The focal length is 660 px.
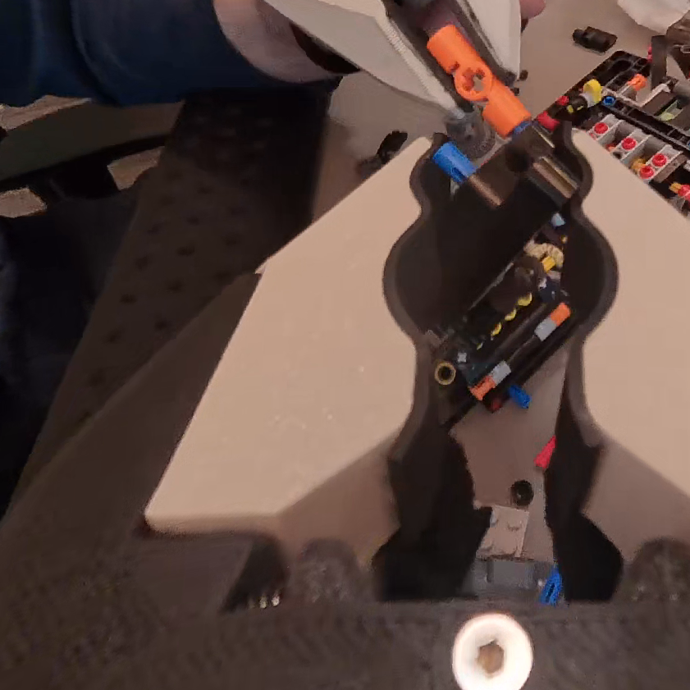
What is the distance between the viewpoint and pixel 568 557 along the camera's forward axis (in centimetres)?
21.8

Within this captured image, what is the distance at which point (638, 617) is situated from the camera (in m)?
0.054

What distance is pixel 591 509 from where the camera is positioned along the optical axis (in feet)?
0.250

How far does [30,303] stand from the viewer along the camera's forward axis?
17.32 inches

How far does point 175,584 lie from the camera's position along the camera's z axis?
0.068m

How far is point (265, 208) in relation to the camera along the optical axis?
1.125 ft

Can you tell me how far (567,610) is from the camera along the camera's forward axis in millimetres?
55

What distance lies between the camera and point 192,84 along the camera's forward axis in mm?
405

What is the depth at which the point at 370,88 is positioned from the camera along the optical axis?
40.3 cm
